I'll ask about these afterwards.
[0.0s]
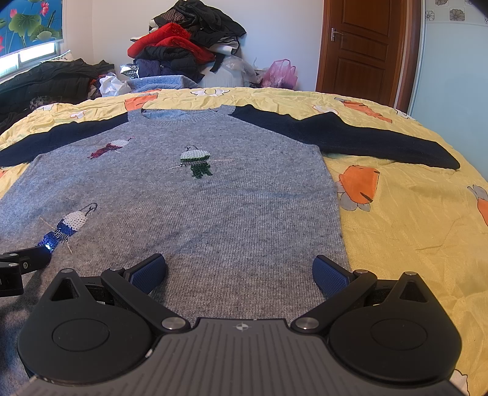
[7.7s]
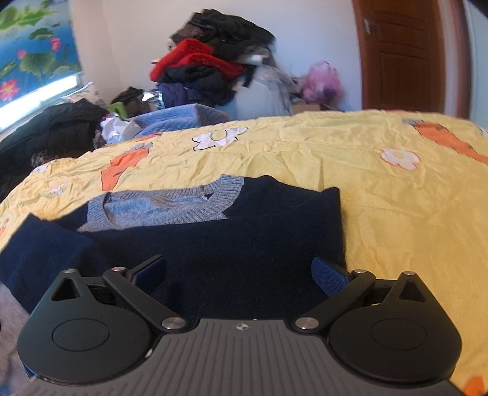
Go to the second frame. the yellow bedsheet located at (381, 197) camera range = 19 cm
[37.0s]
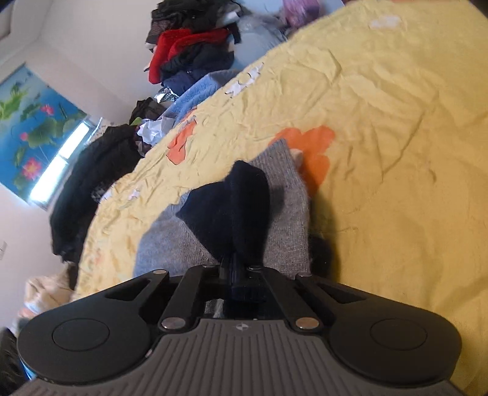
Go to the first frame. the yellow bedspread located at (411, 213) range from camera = 19 cm
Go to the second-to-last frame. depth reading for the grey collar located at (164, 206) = 24 cm
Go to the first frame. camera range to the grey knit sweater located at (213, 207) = 19 cm
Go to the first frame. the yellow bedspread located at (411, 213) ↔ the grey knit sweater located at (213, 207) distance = 20 cm
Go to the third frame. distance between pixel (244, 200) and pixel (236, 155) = 16 cm
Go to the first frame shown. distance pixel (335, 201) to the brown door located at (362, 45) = 239 cm
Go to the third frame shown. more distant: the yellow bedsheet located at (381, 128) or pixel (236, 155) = pixel (236, 155)
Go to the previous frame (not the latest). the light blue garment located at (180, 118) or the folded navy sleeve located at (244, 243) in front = the folded navy sleeve
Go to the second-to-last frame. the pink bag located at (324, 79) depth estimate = 146 cm
